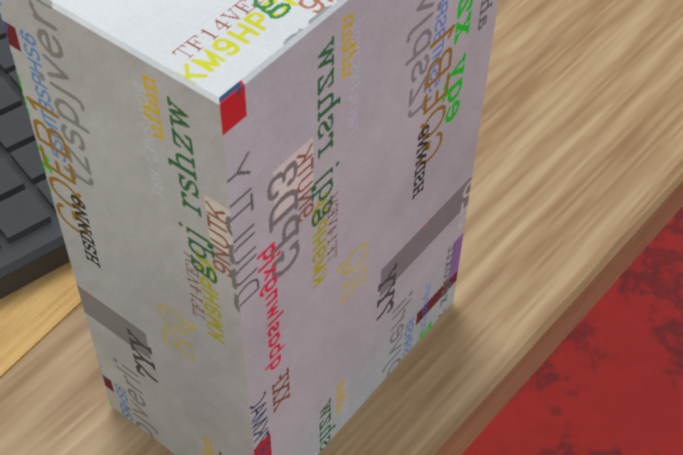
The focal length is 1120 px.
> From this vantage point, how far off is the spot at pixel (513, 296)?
The spot at pixel (513, 296) lies at roughly 384 millimetres from the camera.
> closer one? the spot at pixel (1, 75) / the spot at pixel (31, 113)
Of the spot at pixel (1, 75) and the spot at pixel (31, 113), nearest the camera position is the spot at pixel (31, 113).
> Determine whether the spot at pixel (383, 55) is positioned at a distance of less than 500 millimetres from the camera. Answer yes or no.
Yes.
